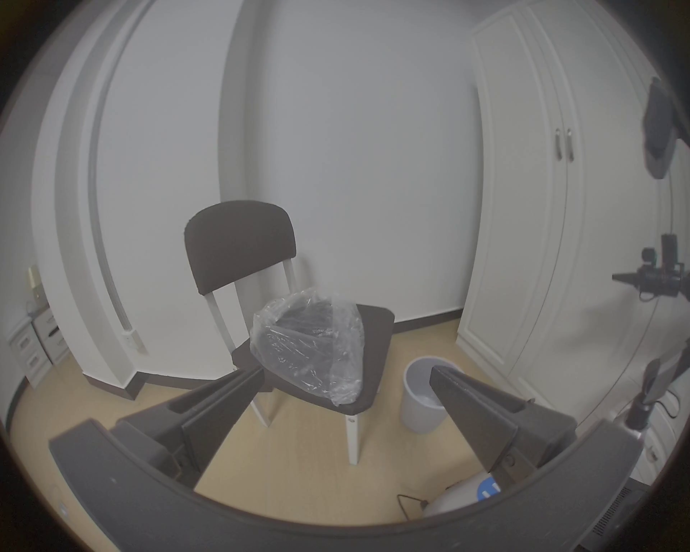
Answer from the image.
<question>In terms of distance to the camera, which is greater: the surface at [211, 144] or the surface at [288, 151]?</question>
<answer>The surface at [288, 151]</answer>
<question>How far from the surface at [203, 170] is the surface at [234, 267] (centimetres)?</question>
<answer>Roughly 32.4 centimetres</answer>
<question>Is the gap between the camera and the surface at [234, 267] smaller than 20 centimetres? Answer yes or no.</question>
<answer>No</answer>
<question>Depth reading at the surface at [203, 170] (centimetres)?</question>
<answer>Roughly 42.2 centimetres</answer>
<question>What distance separates the surface at [476, 335] from the camera (centimetres)?</question>
<answer>Roughly 82.2 centimetres</answer>
<question>Is the surface at [458, 286] or the surface at [288, 378] the nearer one?</question>
<answer>The surface at [288, 378]</answer>
<question>Between the surface at [288, 151] and the surface at [211, 144], how far is it (centimetres)?</question>
<answer>Roughly 35.1 centimetres</answer>
